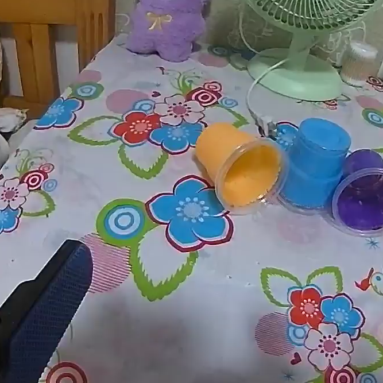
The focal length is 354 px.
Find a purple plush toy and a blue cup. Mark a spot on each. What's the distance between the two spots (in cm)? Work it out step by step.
Purple plush toy: pixel (172, 0), depth ≈ 55.2 cm
Blue cup: pixel (315, 164), depth ≈ 32.8 cm
Gap in the image plane ≈ 31.5 cm
Depth gap = 55.2 - 32.8 = 22.4 cm
Straight-line distance = sqrt(gap in the image plane^2 + depth gap^2) = sqrt(31.5^2 + 22.4^2) = 38.7 cm
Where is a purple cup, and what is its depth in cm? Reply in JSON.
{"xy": [370, 198], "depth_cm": 34.6}
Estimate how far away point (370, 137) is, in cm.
50.2
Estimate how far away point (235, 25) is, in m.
0.675
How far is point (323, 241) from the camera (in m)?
0.329
